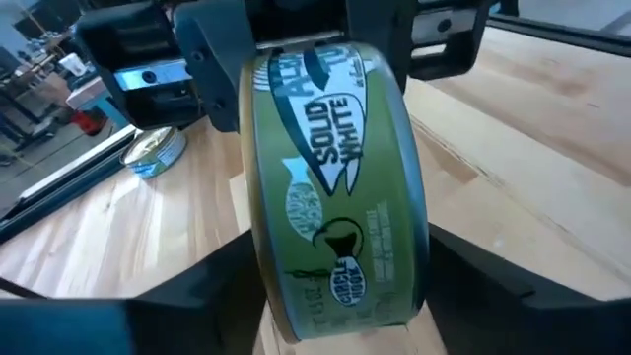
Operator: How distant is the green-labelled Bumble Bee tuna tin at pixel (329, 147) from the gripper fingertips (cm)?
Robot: approximately 4.6 cm
